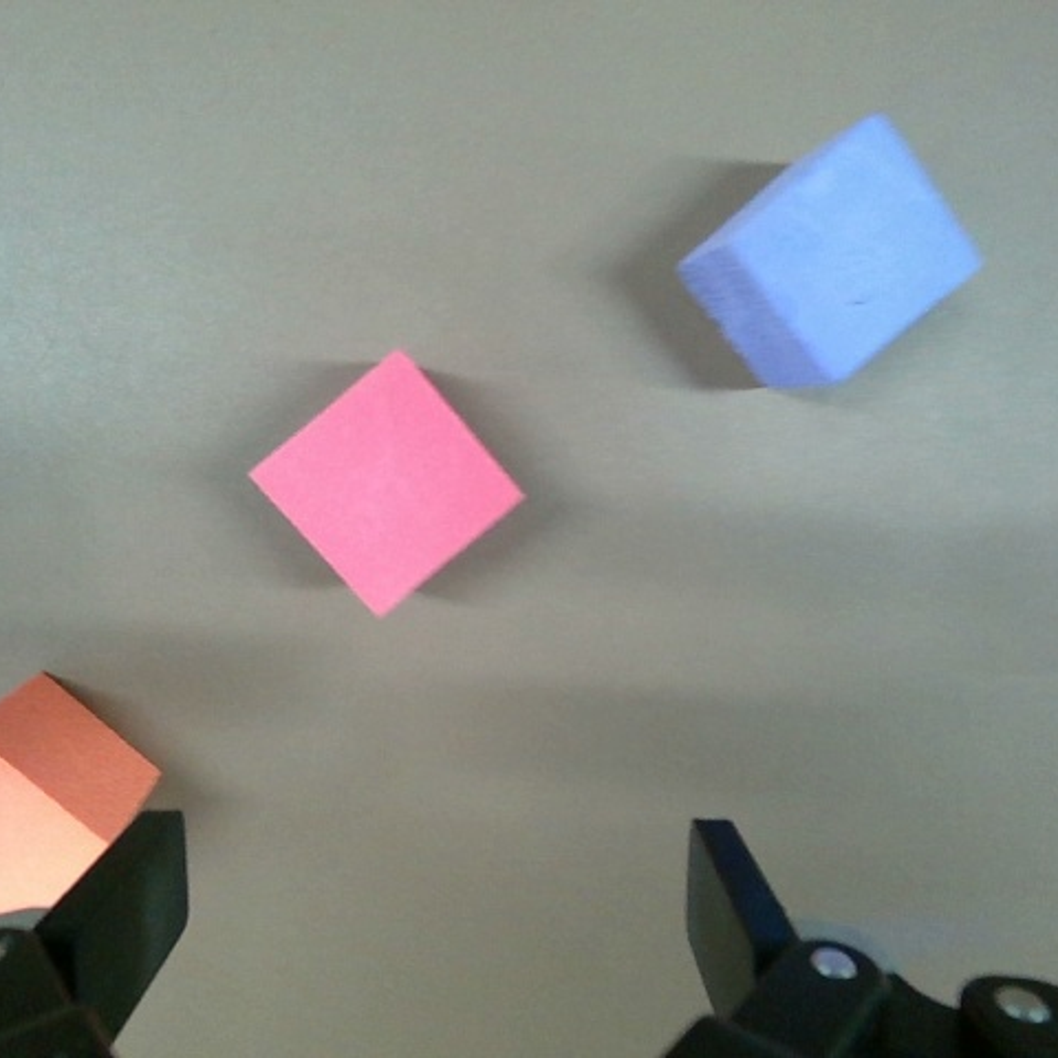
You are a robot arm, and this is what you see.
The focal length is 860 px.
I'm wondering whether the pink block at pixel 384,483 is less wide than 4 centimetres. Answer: no
